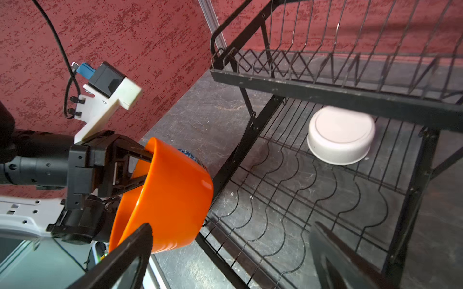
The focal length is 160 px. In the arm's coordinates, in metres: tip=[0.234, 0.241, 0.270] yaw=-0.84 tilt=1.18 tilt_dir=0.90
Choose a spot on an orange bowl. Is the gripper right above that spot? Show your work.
Orange bowl: at (165, 195)
Where the gripper would land: (284, 266)
Offset right in the image ≈ -0.062 m
Offset up in the image ≈ 0.033 m
Image right, in the arm's axes = (cos(yaw), sin(yaw)) = (cos(-0.84), sin(-0.84)) = (0.667, -0.745)
Image up, in the arm's axes = (-sin(yaw), cos(yaw)) = (0.745, 0.667)
Move = offset right × image right + offset up × image up = -0.062 × (0.667, -0.745) + 0.033 × (0.745, 0.667) = (-0.017, 0.068) m
Target = tip + move = (0.234, 0.241) + (-0.017, 0.068) = (0.217, 0.309) m
Length of the move = √((-0.017)² + 0.068²) = 0.070 m
Lined up (within 0.02 m)? 0.070 ≥ 0.02, so no
